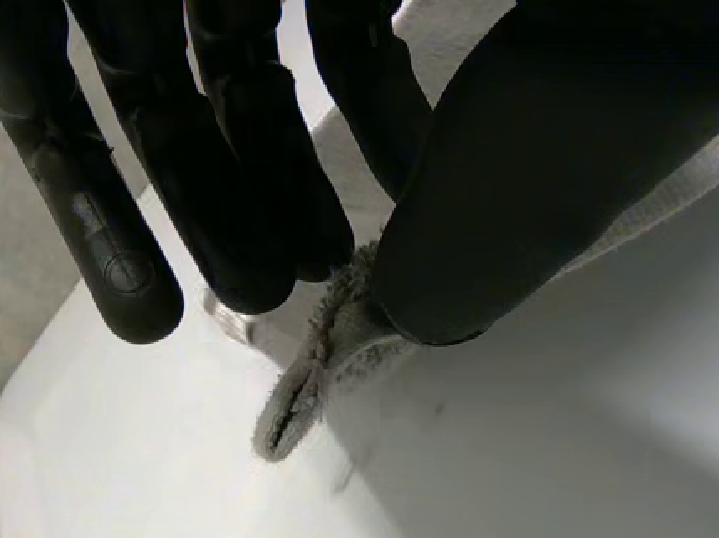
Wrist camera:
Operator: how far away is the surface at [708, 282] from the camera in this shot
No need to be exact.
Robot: About 0.22 metres.
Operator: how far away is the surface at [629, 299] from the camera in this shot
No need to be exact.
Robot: About 0.24 metres.
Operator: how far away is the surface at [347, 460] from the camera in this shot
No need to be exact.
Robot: About 0.29 metres.
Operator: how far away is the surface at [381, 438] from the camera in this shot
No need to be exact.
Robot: About 0.28 metres.
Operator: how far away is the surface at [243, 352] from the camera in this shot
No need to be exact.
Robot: About 0.40 metres.
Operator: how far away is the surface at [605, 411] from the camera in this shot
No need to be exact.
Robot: About 0.22 metres.
